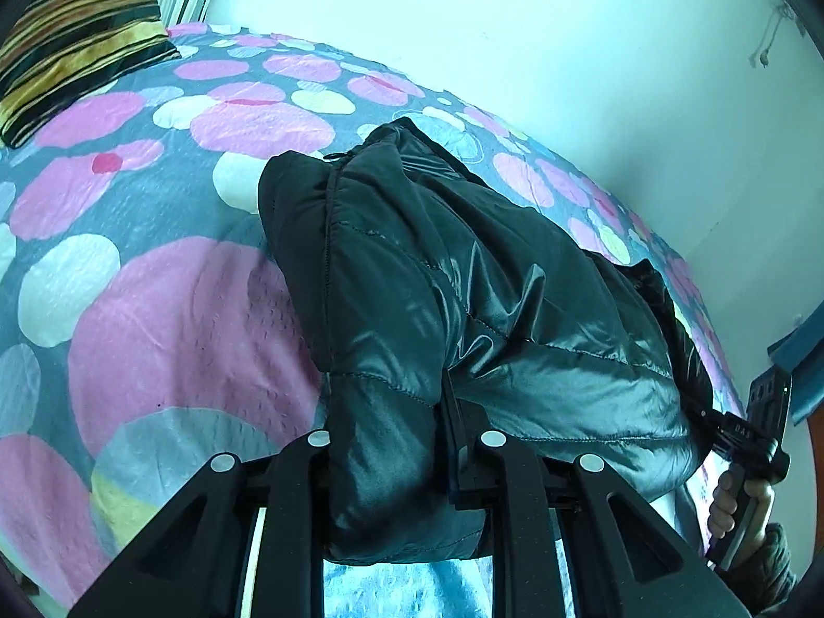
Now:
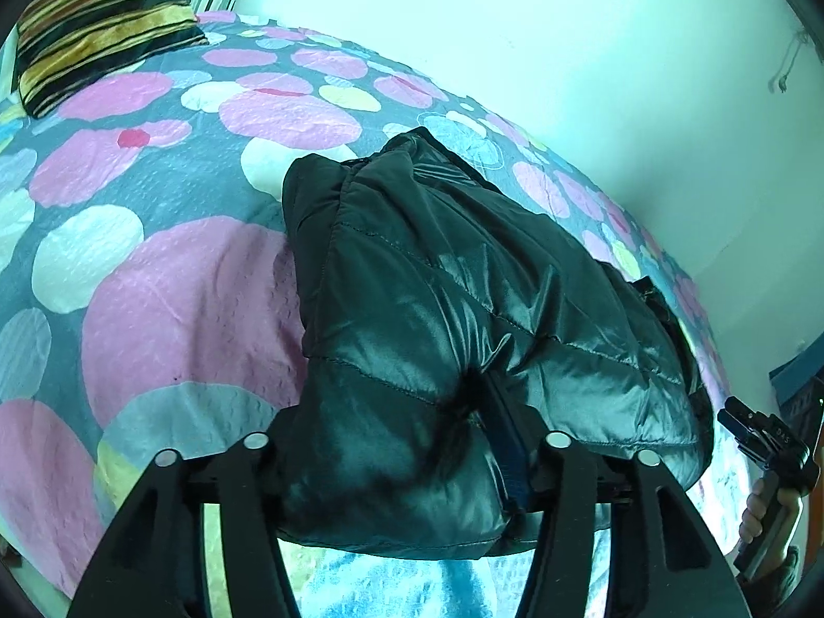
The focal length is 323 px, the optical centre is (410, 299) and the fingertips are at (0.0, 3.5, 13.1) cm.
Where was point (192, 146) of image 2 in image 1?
[165, 166]
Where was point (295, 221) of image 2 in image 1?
[276, 228]
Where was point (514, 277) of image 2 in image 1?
[496, 278]
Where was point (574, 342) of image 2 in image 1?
[551, 341]
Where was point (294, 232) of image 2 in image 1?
[275, 240]
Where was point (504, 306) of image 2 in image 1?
[483, 308]
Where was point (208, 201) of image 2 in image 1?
[181, 222]
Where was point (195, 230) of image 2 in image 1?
[169, 253]
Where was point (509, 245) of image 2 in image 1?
[491, 244]
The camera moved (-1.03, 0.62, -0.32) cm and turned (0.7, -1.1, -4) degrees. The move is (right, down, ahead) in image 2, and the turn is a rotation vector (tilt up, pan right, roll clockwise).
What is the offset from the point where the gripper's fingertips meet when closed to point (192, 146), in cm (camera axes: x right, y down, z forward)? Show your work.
Match in image 1: (165, 166)
Lens distortion: too large to triangulate
Estimated depth ≈ 20.3 cm
Right of the camera ≈ -18.3 cm
Down from the camera ≈ -12.9 cm
From the fingertips = (right, down, depth) − fingertips = (-18.3, -12.9, 20.3) − (0.0, 3.5, 13.1) = (-18.3, -16.4, 7.2) cm
Would the fingertips close on that exact spot? no
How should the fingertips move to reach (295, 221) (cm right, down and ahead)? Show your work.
Match in image 1: (276, 228)
Lens distortion: too large to triangulate
Estimated depth ≈ 15.7 cm
Right of the camera ≈ -5.9 cm
Down from the camera ≈ -4.1 cm
From the fingertips = (right, down, depth) − fingertips = (-5.9, -4.1, 15.7) − (0.0, 3.5, 13.1) = (-5.9, -7.6, 2.6) cm
Would the fingertips close on that exact spot? no
